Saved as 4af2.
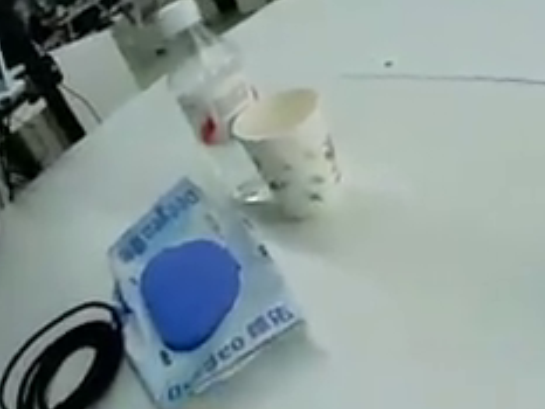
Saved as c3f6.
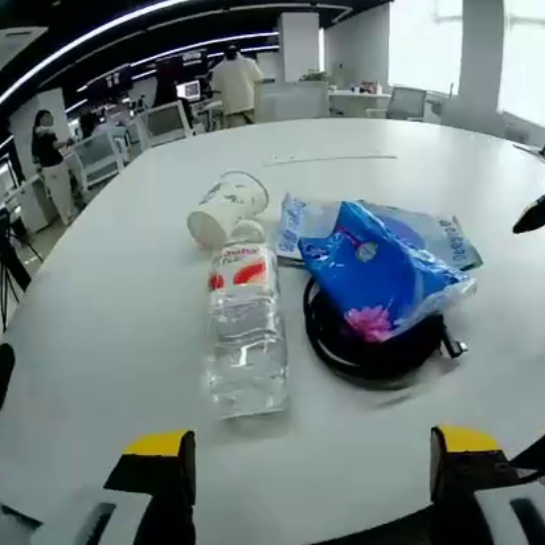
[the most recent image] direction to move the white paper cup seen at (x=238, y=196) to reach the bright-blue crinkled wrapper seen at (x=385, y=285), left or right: right
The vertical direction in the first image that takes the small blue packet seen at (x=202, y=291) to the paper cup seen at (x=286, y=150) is up.
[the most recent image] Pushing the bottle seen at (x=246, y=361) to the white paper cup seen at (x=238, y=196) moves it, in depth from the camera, farther
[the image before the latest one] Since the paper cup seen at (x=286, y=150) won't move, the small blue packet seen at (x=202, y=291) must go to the right in the image to meet it.
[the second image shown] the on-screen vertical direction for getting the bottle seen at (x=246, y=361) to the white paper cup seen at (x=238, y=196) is up
